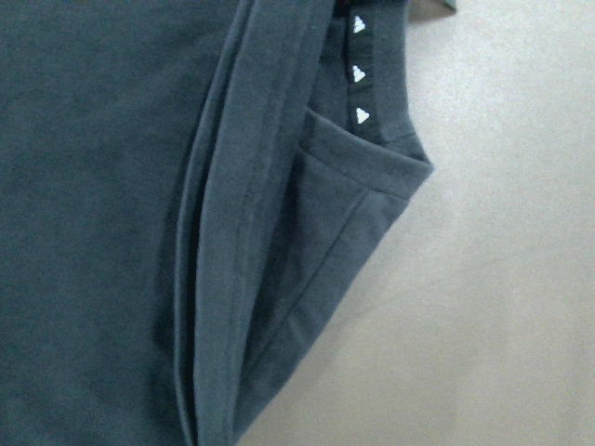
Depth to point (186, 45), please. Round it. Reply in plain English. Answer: Approximately 7 in.
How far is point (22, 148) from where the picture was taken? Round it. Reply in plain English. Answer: I'd estimate 6 in.
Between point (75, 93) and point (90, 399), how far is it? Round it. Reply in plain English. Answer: Just about 4 in.
